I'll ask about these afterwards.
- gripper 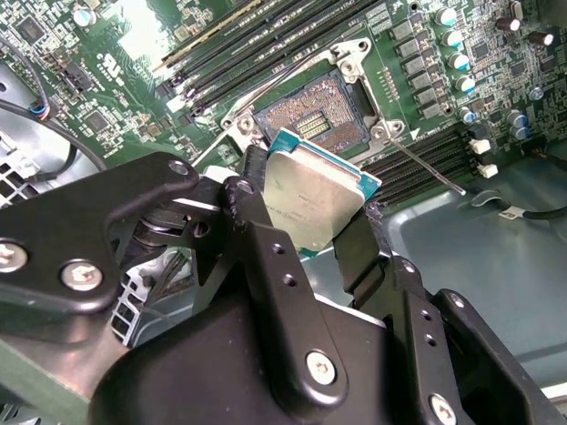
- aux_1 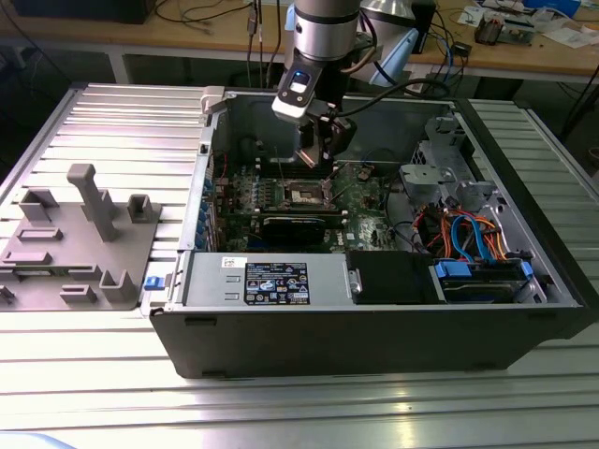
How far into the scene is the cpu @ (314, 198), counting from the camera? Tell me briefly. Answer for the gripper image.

The cpu @ (314, 198) appears at a camera distance of 149 millimetres.

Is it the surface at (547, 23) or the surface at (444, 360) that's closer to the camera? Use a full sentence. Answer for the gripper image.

In the comparison between the surface at (547, 23) and the surface at (444, 360), the closer to the camera is the surface at (444, 360).

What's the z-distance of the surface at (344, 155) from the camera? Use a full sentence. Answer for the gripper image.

The camera's distance to the surface at (344, 155) comes out to 242 millimetres.

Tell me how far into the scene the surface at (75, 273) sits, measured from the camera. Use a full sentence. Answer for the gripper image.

The camera is separated from the surface at (75, 273) by 60 millimetres.

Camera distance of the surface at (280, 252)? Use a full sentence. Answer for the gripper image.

Measured from the camera, the surface at (280, 252) is 88 millimetres away.

